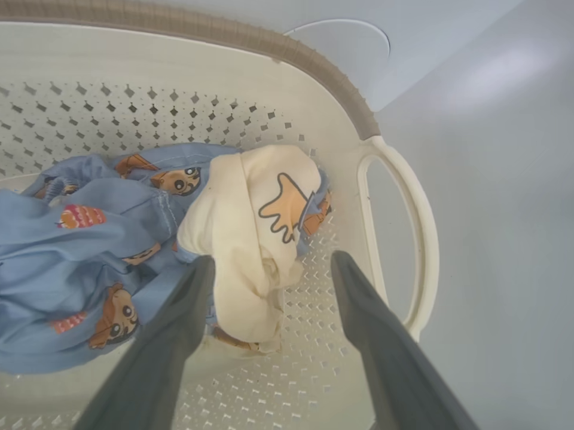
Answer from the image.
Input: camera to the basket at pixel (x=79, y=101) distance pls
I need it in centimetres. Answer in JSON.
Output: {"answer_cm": 17.0}
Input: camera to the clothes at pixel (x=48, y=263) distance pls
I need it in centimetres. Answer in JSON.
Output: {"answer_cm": 13.8}
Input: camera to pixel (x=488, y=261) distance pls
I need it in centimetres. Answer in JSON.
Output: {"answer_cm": 39.7}
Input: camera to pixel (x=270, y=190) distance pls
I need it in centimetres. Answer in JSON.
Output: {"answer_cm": 15.6}
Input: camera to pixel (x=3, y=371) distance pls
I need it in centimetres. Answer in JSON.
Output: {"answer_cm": 14.9}
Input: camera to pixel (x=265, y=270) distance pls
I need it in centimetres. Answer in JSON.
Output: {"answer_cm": 17.2}
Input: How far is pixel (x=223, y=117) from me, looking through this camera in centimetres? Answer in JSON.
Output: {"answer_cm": 20.5}
